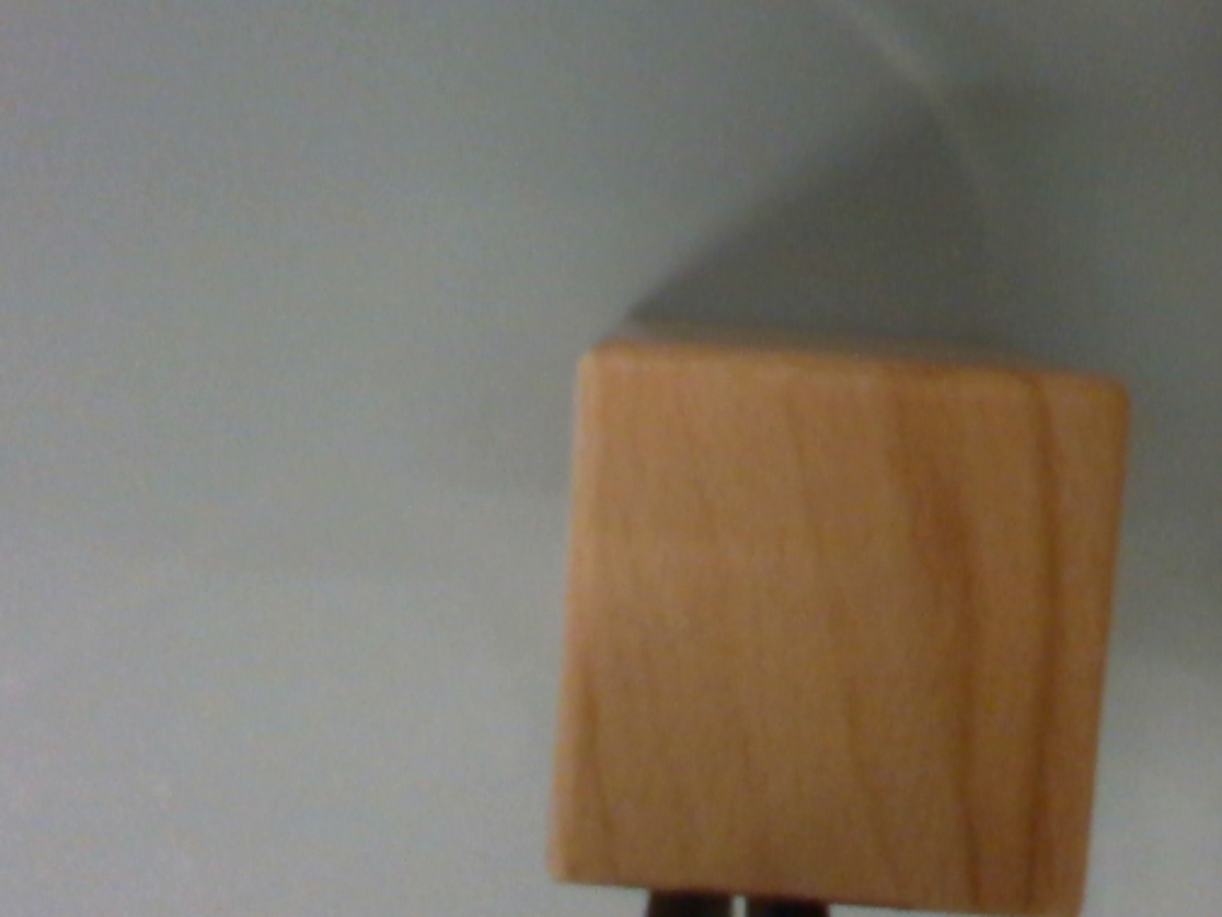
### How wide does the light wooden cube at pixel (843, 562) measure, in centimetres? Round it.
4 centimetres.

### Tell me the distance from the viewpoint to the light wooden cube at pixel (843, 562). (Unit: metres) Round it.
0.12 metres.

